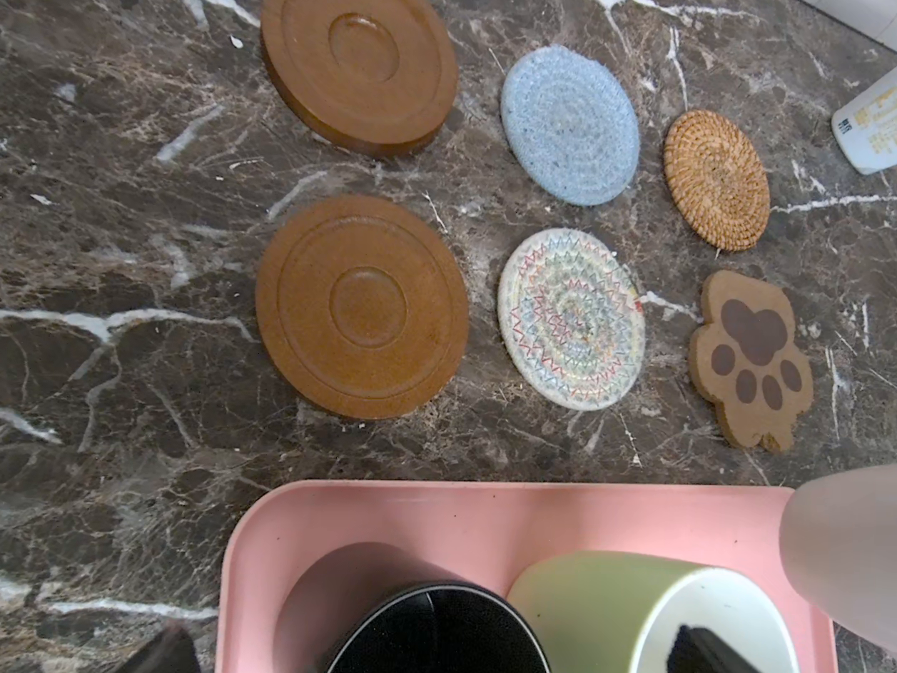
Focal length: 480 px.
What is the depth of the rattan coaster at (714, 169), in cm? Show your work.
Physical span: about 10.7 cm
Edge pixels: (690, 111), (745, 249)
Span in the image = sqrt((745 - 690)^2 + (249 - 111)^2) = 149 px
Distance = focal length * physical span / span in the image = 480 * 10.7 / 149 = 34.5 cm
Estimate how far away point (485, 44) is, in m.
0.310
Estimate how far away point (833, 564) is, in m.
0.204
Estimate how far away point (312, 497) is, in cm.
22.0
